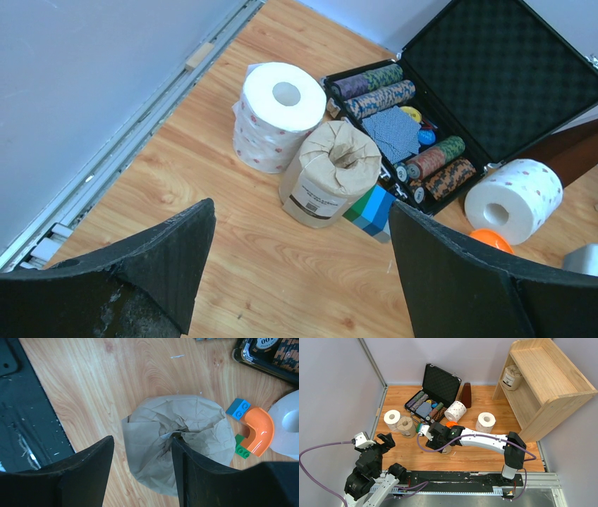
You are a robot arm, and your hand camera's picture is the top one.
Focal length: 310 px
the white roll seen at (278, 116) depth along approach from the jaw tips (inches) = 7.9
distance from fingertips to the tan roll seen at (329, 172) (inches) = 7.9
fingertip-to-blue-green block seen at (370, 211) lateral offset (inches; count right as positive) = +3.8
